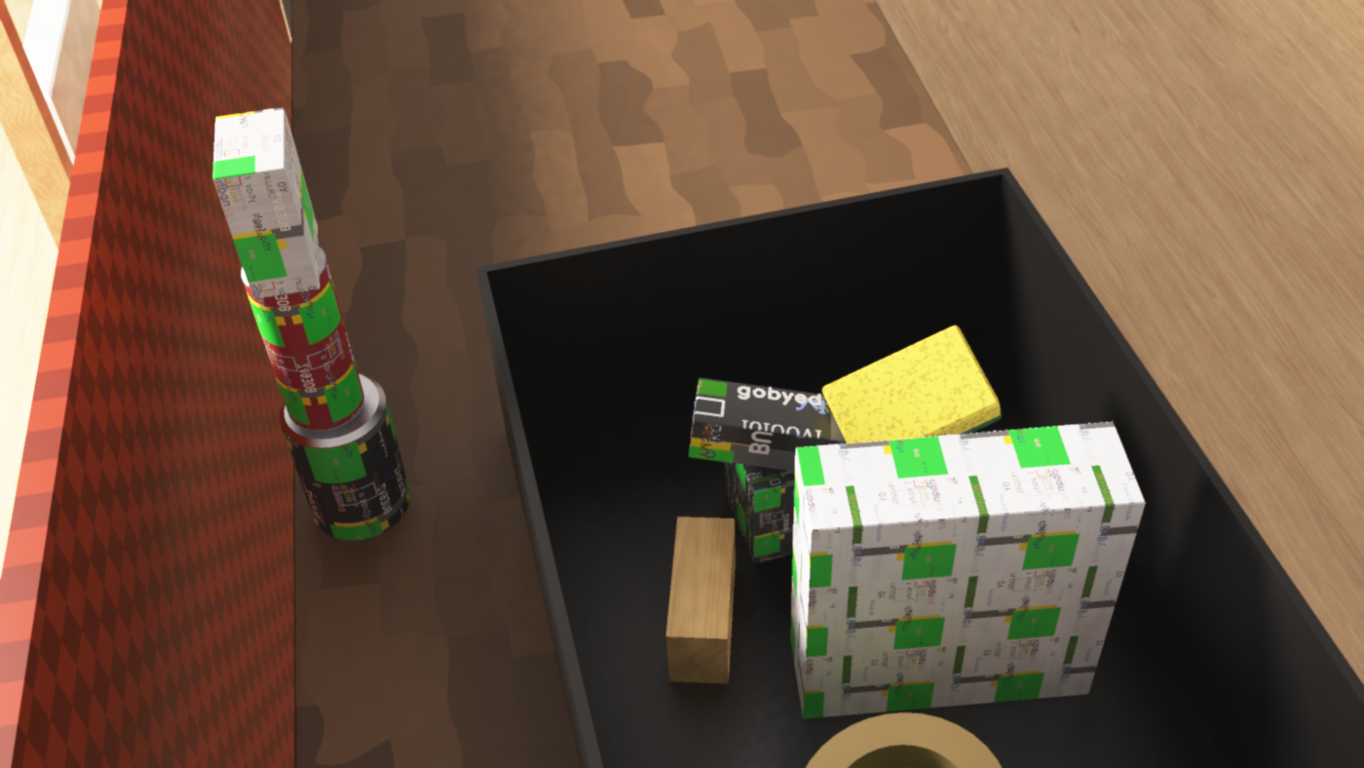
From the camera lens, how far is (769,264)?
3.500 ft

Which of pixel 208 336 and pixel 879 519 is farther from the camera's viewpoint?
pixel 208 336

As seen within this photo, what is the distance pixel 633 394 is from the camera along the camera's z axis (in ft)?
3.697

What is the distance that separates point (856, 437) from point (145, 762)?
47.8cm

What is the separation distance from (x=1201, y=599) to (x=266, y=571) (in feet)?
2.701

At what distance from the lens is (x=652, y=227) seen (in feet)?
4.270

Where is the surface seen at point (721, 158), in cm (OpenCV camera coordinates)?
(3.8, -21.6, 137.1)

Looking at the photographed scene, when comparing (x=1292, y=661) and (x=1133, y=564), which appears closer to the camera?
(x=1292, y=661)

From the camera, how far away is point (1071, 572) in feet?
2.765

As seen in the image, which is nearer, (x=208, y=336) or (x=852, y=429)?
(x=852, y=429)

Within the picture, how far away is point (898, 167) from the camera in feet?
4.433

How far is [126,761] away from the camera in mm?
823

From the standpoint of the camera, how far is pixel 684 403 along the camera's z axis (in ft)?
3.739

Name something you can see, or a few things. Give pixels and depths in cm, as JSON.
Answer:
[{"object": "box", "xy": [266, 203], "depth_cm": 83.4}, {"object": "sponge", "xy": [916, 394], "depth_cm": 91.9}]

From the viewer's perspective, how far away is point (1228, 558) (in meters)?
0.846

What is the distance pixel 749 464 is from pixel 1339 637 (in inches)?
41.56

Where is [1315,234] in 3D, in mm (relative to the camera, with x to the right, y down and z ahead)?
(971, -229, 2197)

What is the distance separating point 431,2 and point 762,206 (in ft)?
1.701
